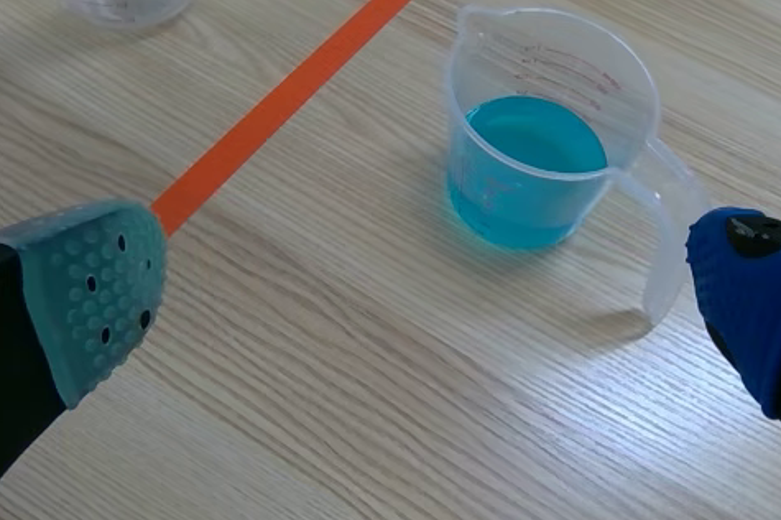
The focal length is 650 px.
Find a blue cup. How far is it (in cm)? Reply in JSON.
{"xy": [543, 137], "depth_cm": 33.9}
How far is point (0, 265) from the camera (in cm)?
7.7
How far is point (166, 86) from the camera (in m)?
0.35
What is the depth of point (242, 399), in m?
0.28
